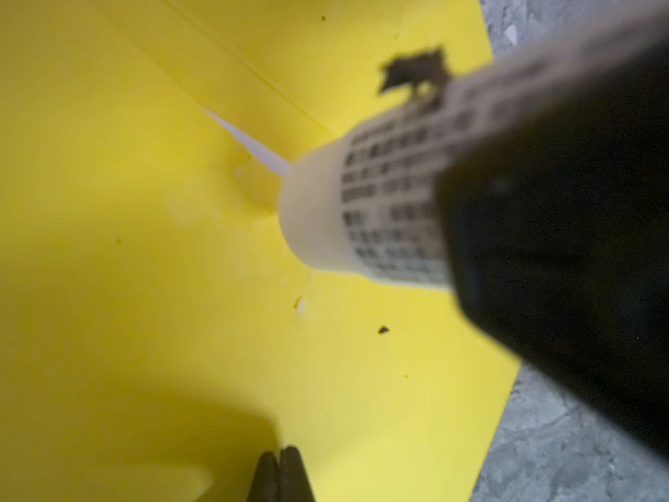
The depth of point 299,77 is 3.8 inches.
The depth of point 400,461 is 4.7 inches.
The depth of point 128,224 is 3.0 inches.
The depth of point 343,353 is 4.2 inches.
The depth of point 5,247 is 2.6 inches.
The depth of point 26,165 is 2.6 inches.
